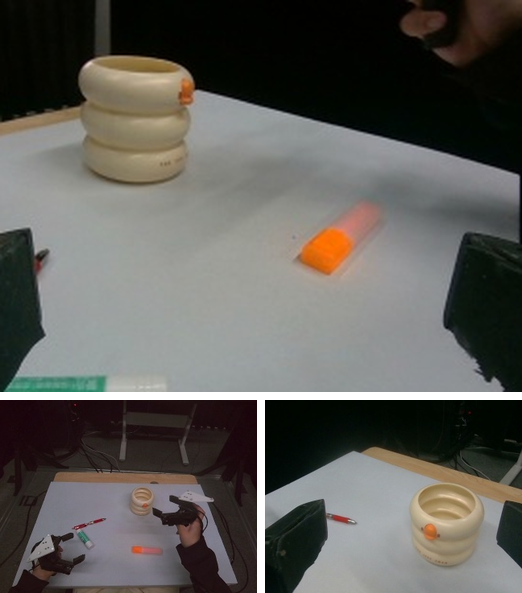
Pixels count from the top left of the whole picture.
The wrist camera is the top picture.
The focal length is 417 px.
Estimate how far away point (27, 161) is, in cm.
41.1
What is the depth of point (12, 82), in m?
2.273
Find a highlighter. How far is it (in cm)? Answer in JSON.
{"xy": [341, 238], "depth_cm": 30.9}
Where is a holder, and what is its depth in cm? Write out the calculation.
Location: (136, 119)
Edge pixels: (81, 119), (190, 119)
Size in pixels = 190 - 81 = 109 px
Real size ~ 9.9 cm
Distance = focal length * real size / size in pixels = 417 * 9.9 / 109 = 37.9 cm
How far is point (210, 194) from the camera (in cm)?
38.8
